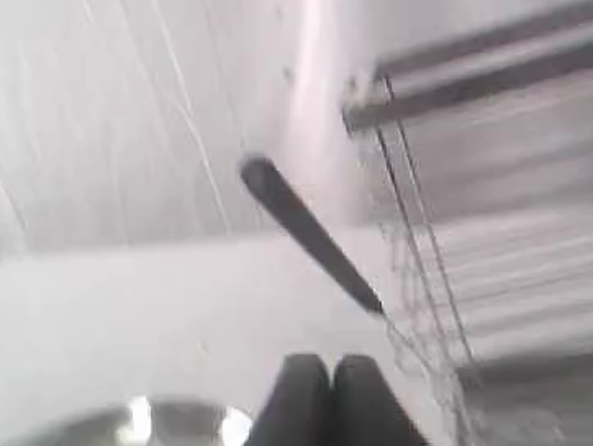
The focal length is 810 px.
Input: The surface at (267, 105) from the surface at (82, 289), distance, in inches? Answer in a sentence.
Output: A straight line from the surface at (267, 105) to the surface at (82, 289) would be 11.3 in long.
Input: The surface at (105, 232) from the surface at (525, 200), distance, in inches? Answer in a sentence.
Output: A straight line from the surface at (105, 232) to the surface at (525, 200) would be 22.2 in long.
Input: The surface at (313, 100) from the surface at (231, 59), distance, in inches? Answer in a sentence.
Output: A straight line from the surface at (313, 100) to the surface at (231, 59) would be 4.2 in long.
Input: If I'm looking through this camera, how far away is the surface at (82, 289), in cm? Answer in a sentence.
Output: The distance from the camera to the surface at (82, 289) is 83.0 cm.
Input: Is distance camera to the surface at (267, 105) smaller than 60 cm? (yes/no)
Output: No
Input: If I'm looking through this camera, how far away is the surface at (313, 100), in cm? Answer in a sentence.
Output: From the lens, the surface at (313, 100) is about 89.0 cm away.
